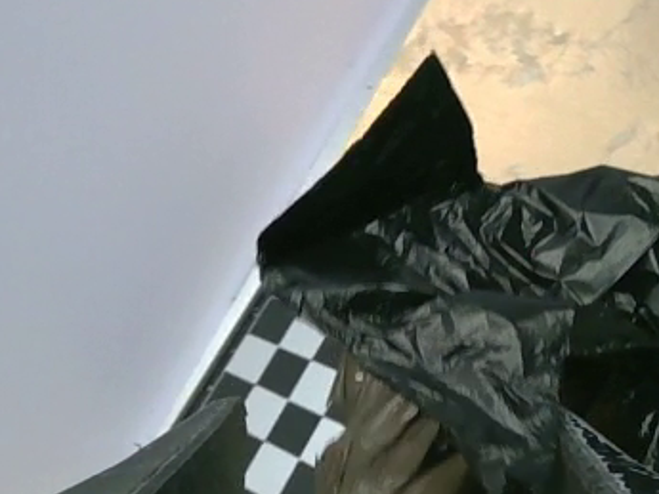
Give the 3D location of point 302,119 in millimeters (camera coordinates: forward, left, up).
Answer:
(741, 24, 123)

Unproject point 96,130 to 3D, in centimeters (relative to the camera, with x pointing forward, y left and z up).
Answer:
(56.9, 16.6, 8.3)

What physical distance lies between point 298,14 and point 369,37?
0.111 m

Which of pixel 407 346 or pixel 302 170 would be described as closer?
pixel 407 346

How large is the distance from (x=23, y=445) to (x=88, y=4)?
1.043ft

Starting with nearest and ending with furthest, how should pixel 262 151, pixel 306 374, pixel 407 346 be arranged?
pixel 407 346 → pixel 306 374 → pixel 262 151

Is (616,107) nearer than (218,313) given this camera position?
Yes

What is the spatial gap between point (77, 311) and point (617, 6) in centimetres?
54.3

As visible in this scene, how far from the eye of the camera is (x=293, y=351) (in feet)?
1.971

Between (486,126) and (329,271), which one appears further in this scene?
(486,126)

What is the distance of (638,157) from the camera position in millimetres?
583

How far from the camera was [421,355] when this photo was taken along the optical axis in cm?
13.6

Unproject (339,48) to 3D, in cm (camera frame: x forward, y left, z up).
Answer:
(76.4, -1.2, 19.7)

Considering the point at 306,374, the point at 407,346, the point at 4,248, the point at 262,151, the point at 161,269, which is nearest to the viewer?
the point at 407,346

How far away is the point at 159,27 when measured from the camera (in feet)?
1.953

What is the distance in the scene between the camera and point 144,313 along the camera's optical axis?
24.90 inches

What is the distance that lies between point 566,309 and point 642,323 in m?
0.018

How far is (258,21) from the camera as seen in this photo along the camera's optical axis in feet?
2.208

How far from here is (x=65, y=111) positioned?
0.548 m

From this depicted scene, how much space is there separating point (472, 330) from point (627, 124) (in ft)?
1.756

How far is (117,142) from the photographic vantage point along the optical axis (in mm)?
585

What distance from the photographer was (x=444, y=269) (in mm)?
147

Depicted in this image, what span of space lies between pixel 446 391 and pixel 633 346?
3.9 centimetres
